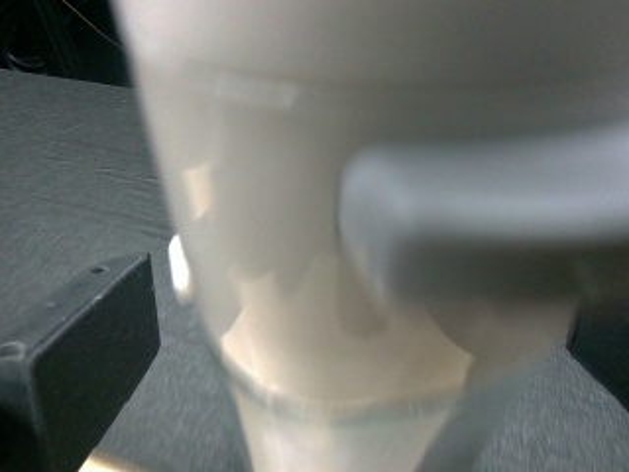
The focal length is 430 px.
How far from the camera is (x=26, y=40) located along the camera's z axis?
1.174 metres

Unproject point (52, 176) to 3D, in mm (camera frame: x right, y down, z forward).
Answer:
(-161, -37, 262)

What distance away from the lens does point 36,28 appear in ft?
3.662

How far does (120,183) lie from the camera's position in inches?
10.03

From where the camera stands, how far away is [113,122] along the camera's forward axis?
307 millimetres

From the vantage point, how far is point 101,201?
0.243 meters

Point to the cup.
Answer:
(339, 295)

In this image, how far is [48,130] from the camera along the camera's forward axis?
300 mm

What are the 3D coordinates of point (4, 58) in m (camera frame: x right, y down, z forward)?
(-0.847, -0.487, 1.173)

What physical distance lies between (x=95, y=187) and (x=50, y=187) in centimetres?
2.7

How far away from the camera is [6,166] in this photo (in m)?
0.269

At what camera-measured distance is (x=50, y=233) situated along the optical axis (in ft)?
0.738
